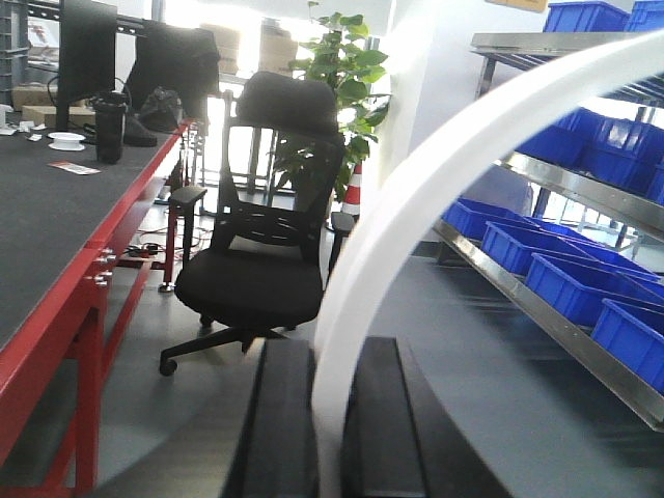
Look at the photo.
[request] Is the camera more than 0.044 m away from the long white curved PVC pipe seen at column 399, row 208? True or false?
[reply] true
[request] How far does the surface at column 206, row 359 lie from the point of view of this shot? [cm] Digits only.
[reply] 190.5
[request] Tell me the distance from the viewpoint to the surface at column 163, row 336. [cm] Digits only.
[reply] 199.9
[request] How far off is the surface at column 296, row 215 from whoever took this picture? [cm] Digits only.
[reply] 198.9
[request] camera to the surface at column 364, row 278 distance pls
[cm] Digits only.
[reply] 8.4
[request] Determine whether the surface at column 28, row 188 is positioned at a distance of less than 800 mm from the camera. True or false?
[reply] false
